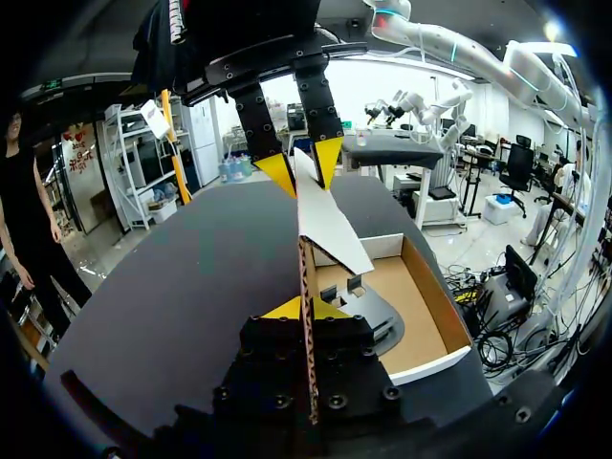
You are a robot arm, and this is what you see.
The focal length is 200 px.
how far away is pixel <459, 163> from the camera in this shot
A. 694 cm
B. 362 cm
B
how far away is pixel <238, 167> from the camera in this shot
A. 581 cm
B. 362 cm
B
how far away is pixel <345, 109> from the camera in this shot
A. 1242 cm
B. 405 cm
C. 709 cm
B
